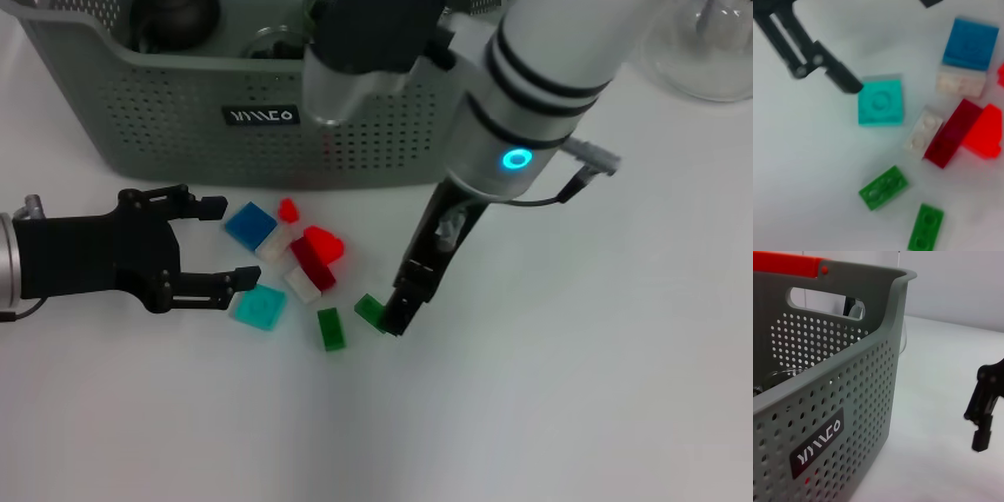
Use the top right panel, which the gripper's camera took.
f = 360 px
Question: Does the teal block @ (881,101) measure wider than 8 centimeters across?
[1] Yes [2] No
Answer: [2] No

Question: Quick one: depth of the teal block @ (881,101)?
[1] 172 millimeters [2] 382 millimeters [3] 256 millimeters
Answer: [3] 256 millimeters

